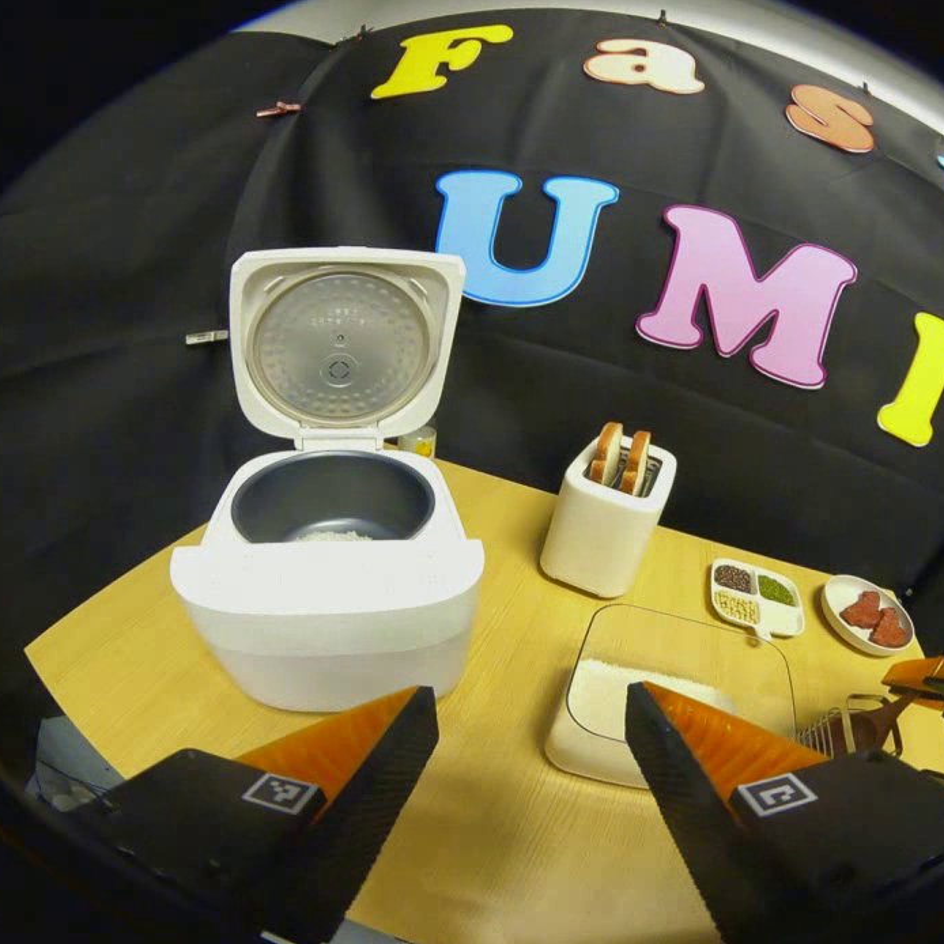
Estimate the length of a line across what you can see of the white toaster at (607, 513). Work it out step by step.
True size: about 11.9 cm
Edge pixels: (558, 496), (653, 530)
Size in the image = sqrt((653 - 558)^2 + (530 - 496)^2) = 101 px
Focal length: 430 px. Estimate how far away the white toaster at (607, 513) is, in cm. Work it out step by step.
Depth = focal length * true size / size in the image = 430 * 11.9 / 101 = 50.7 cm
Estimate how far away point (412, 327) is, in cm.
41.3
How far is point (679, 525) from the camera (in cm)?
80.1
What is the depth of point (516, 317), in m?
0.70
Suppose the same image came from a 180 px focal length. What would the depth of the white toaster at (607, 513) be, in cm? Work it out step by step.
Depth = focal length * true size / size in the image = 180 * 11.9 / 101 = 21.2 cm
